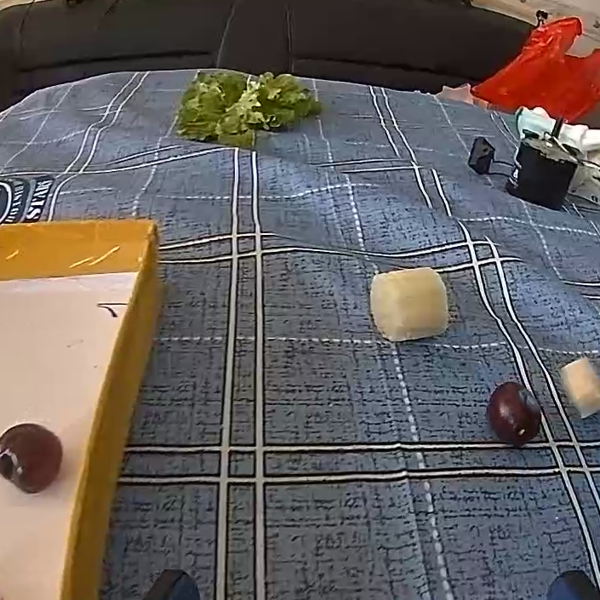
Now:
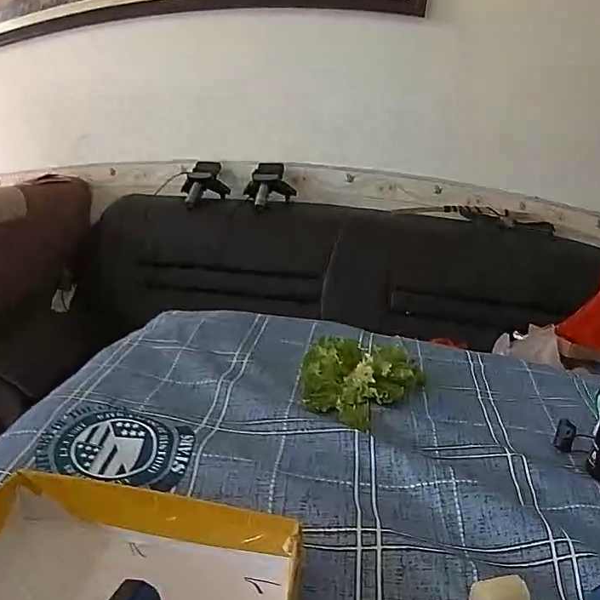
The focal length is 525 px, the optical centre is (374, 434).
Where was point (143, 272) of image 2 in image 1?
[24, 78]
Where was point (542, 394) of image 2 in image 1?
[455, 124]
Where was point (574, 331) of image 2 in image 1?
[492, 92]
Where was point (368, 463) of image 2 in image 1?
[250, 176]
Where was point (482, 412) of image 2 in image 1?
[385, 134]
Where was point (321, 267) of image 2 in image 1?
[214, 41]
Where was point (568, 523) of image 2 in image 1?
[489, 232]
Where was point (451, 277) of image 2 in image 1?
[357, 42]
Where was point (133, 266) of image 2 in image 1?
[13, 75]
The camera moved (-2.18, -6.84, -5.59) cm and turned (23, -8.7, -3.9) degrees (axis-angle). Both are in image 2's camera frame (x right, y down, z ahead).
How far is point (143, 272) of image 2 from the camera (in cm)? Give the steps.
Match in image 1: (24, 78)
Lens distortion: too large to triangulate
Estimated depth ~ 146.6 cm
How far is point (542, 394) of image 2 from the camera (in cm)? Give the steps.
Match in image 1: (455, 124)
Lens distortion: too large to triangulate
Estimated depth ~ 66.4 cm
